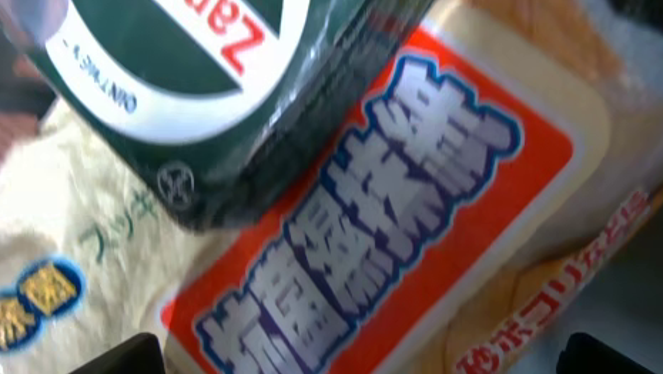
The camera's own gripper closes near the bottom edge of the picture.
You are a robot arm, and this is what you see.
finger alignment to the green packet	left by 23 millimeters, up by 61 millimeters
